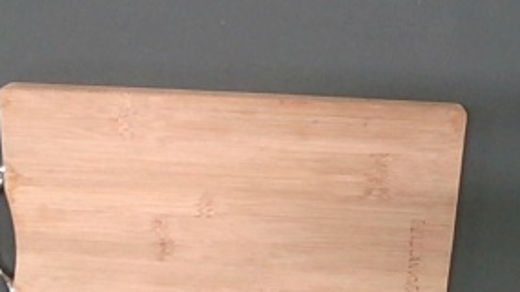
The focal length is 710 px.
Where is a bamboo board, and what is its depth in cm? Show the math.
Location: (218, 239)
Edges: (15, 229), (449, 252)
Size in pixels = sqrt((449 - 15)^2 + (252 - 229)^2) = 435 px
Real size ≈ 32.4 cm
Depth = focal length * real size / size in pixels = 710 * 32.4 / 435 = 52.9 cm
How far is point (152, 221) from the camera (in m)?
0.524
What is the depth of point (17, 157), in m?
0.517
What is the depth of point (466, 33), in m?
0.488
